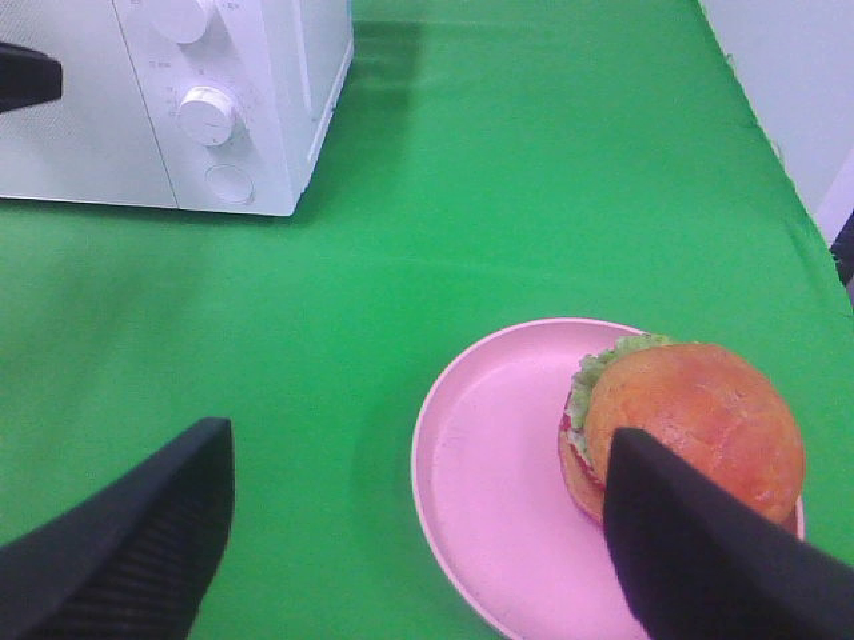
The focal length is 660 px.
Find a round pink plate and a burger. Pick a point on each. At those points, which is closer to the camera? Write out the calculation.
Round pink plate: pixel (494, 467), depth ≈ 38.6 cm
Burger: pixel (687, 424), depth ≈ 28.9 cm
Depths: 28.9 < 38.6
Closer: burger
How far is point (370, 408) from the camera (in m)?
0.422
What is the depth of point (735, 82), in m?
0.715
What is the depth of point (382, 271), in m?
0.511
